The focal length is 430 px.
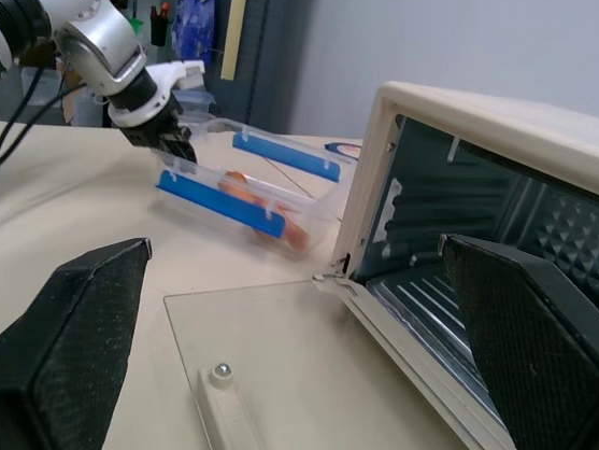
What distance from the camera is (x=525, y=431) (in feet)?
0.237

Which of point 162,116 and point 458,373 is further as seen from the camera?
point 162,116

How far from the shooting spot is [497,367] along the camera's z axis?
0.264 feet

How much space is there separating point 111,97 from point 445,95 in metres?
0.292

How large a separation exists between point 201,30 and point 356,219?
987 mm

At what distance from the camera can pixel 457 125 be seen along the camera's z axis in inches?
9.80

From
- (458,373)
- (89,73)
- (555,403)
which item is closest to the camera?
(555,403)

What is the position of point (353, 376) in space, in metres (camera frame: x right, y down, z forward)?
(0.037, 0.104, 0.296)

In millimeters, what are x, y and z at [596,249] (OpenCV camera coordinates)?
(259, 21, 381)

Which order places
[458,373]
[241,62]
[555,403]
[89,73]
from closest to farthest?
1. [555,403]
2. [458,373]
3. [89,73]
4. [241,62]

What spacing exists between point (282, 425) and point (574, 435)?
213 millimetres

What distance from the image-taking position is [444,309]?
1.096ft

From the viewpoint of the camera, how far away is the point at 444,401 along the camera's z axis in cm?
24.9

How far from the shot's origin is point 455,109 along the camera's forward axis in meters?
0.245

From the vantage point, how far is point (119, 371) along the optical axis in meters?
0.080

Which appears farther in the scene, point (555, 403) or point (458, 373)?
point (458, 373)

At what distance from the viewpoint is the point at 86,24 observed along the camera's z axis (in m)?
0.335

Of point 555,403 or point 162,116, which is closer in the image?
point 555,403

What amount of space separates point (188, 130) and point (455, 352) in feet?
1.041

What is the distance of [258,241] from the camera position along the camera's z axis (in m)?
0.448

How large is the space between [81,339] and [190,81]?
1.414 feet

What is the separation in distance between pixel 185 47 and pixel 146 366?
1071mm

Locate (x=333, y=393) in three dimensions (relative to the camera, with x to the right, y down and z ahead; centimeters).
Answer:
(2.2, 11.0, 28.0)
